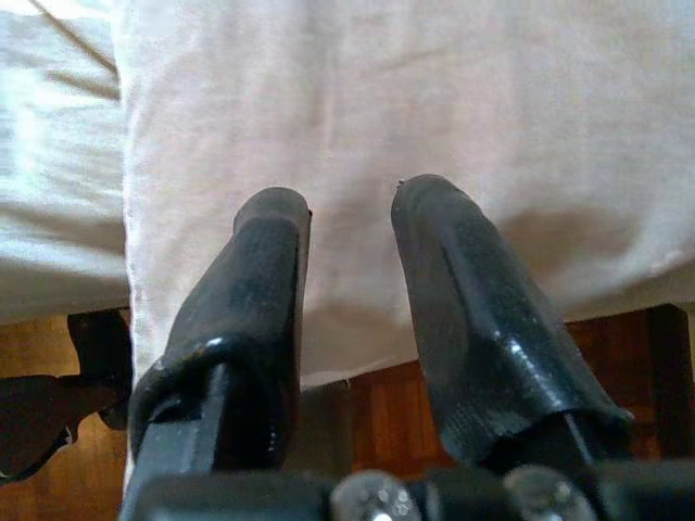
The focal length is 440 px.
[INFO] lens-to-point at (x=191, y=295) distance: 6.5 cm
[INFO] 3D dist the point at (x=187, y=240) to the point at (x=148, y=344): 4.3 cm
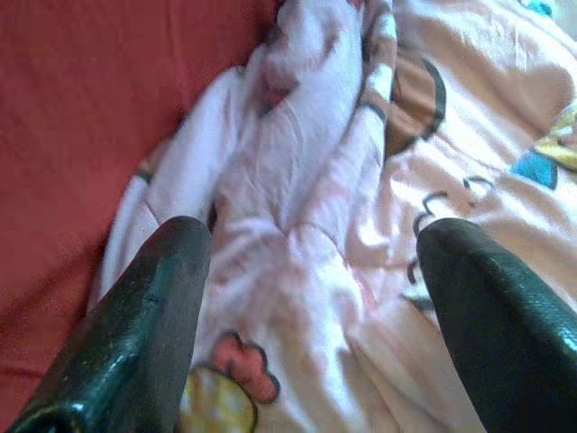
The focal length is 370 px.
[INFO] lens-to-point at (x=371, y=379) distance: 24.2 cm
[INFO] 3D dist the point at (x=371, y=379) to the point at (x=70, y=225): 21.6 cm
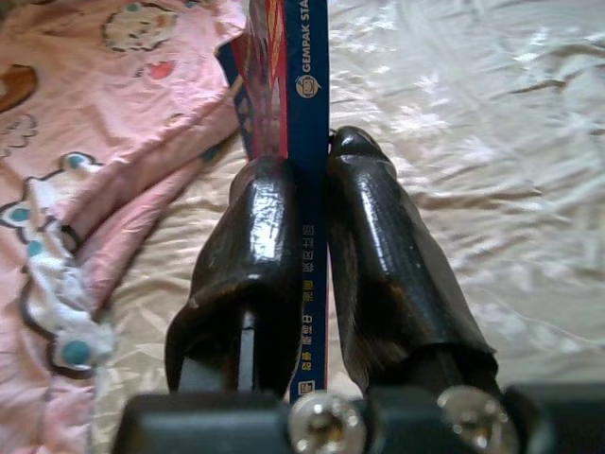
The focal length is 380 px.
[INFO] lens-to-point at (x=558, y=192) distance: 47.2 cm
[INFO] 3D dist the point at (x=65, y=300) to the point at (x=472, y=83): 66.7 cm
